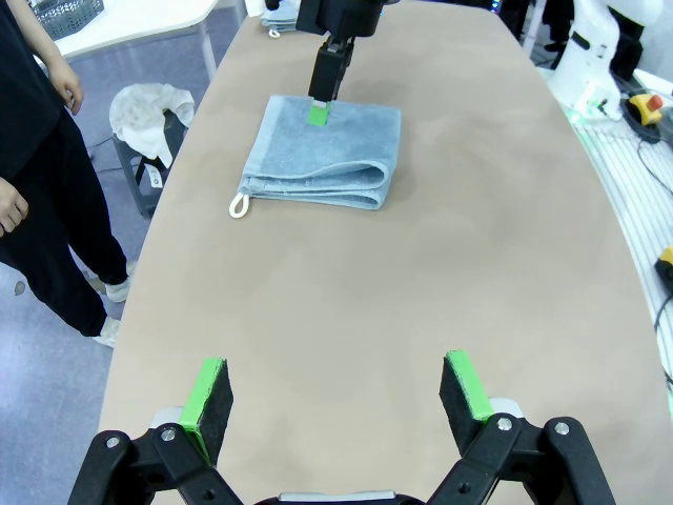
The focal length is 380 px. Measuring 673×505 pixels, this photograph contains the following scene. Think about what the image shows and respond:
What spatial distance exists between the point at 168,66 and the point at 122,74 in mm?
406

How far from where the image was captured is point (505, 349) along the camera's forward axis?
0.333 meters

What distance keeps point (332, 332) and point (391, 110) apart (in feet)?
1.038

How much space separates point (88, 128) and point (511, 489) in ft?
8.611

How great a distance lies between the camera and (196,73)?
2189mm

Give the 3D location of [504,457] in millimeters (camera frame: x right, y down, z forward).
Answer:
(41, 48, 78)

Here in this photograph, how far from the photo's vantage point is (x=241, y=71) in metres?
0.595

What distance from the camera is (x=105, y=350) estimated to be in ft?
4.077

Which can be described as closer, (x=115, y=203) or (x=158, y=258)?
(x=158, y=258)

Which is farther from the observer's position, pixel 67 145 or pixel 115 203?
pixel 115 203

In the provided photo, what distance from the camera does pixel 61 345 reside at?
49.11 inches

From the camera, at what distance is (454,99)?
0.536m

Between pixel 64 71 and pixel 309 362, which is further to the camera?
pixel 64 71

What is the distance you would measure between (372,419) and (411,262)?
162 millimetres

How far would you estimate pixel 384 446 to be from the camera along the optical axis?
292 mm

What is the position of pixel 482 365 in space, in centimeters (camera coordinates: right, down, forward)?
(13.6, 9.8, 32.6)

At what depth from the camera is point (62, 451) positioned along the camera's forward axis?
3.364ft

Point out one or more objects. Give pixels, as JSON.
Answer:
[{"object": "grey mesh basket", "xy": [63, 12]}]
